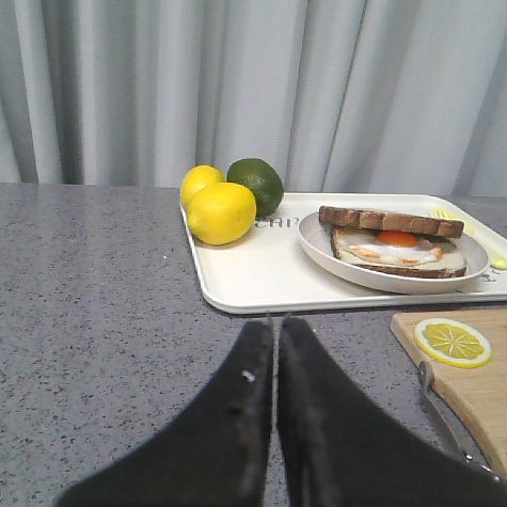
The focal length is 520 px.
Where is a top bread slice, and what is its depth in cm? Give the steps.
Pixel: (345, 218)
Opposite edges: (320, 214), (462, 229)
Size in the image = √((462 − 320)² + (229 − 214)²) = 143 px
Actual size ≈ 14.6 cm
Distance = focal length × actual size ÷ size in the image = 520 × 14.6 ÷ 143 = 53.1 cm
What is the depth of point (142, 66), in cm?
66.7
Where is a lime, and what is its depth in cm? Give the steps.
Pixel: (253, 173)
Opposite edges: (238, 160), (277, 206)
Size in the image = √((277 − 238)² + (206 − 160)²) = 60 px
Actual size ≈ 7.3 cm
Distance = focal length × actual size ÷ size in the image = 520 × 7.3 ÷ 60 = 63.3 cm
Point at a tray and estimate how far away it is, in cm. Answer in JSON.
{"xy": [263, 272], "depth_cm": 51.7}
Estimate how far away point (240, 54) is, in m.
0.678
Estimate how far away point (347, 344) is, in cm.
42.7
